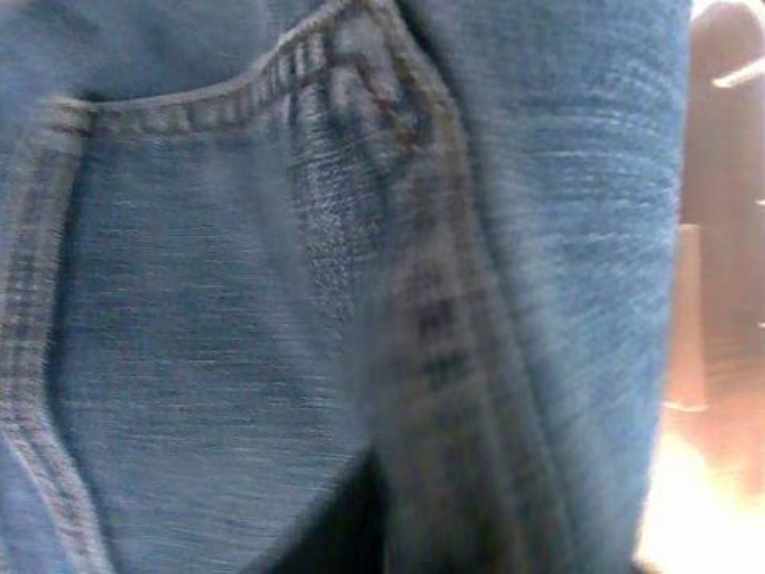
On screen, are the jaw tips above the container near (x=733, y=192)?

no

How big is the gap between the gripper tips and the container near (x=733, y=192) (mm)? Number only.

192

